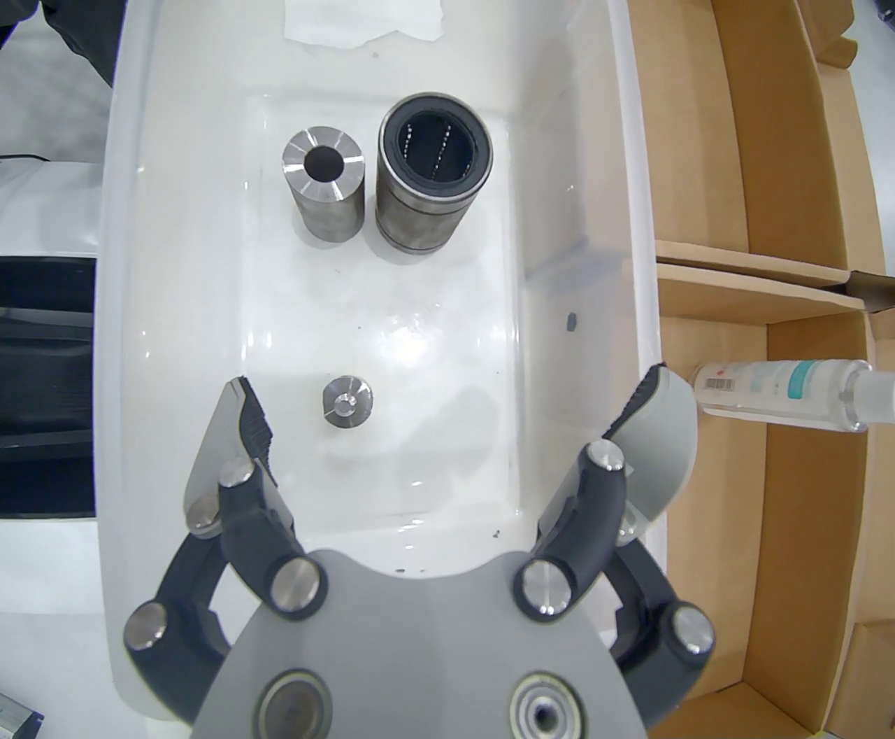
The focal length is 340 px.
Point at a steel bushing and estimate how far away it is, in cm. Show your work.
Location: (323, 180)
Opposite edges: (288, 184), (363, 184)
Size in pixels = 363 - 288 = 75 px
Real size: about 3.4 cm
Distance = focal length * real size / size in pixels = 340 * 3.4 / 75 = 15.4 cm
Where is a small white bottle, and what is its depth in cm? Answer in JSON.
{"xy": [782, 390], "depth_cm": 18.2}
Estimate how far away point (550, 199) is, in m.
0.190
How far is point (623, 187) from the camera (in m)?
0.134
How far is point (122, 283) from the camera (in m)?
0.099
